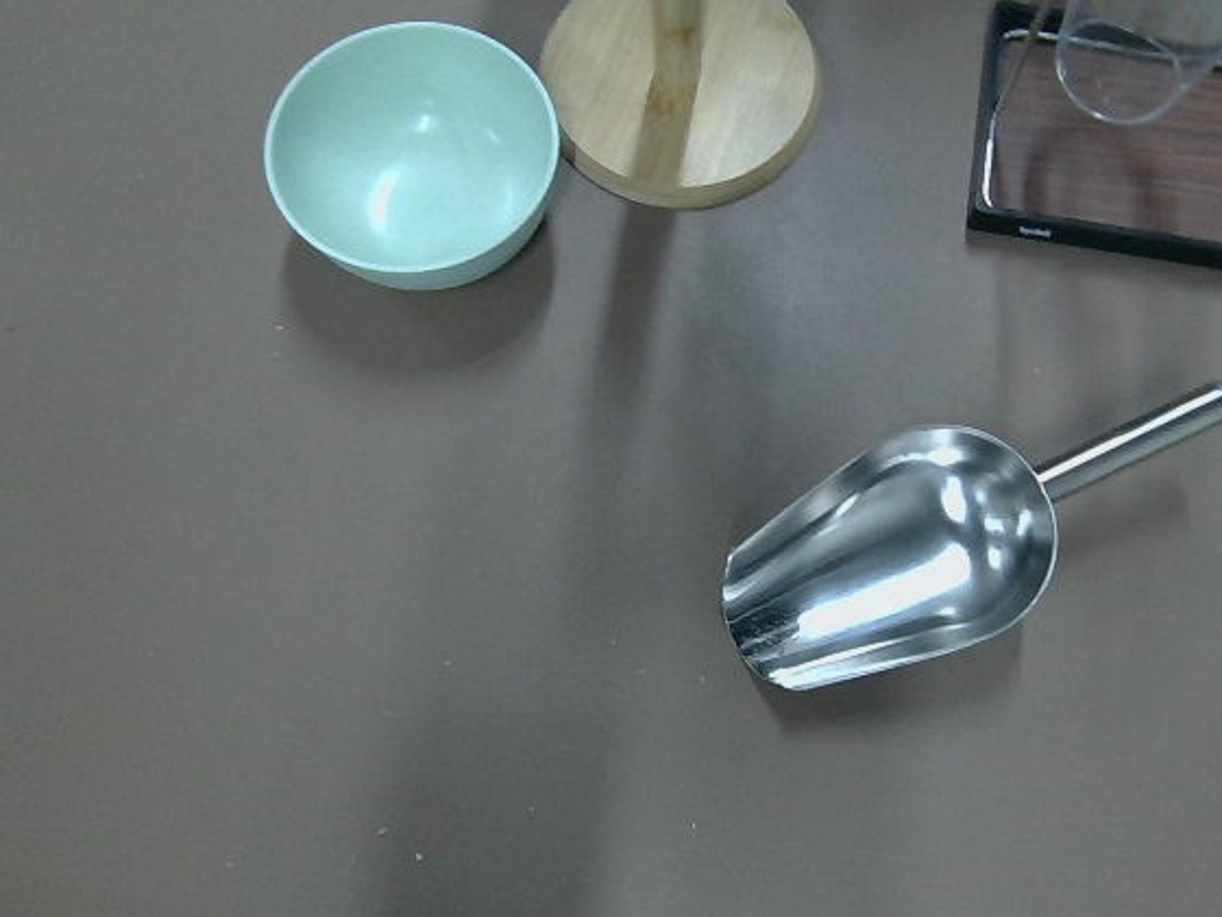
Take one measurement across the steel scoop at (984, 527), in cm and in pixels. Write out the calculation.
Physical size ≈ 9.1 cm
Edges: (955, 424), (1012, 625)
Size in pixels = √((1012 - 955)² + (625 - 424)²) = 209 px
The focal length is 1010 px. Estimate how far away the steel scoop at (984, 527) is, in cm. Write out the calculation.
Distance from the camera = focal length · physical size / size in pixels = 1010 · 9.1 / 209 = 44.0 cm
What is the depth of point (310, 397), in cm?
48.4
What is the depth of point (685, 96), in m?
0.520
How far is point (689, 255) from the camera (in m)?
0.509
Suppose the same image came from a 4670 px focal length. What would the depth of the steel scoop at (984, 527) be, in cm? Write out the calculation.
Distance from the camera = focal length · physical size / size in pixels = 4670 · 9.1 / 209 = 203.3 cm
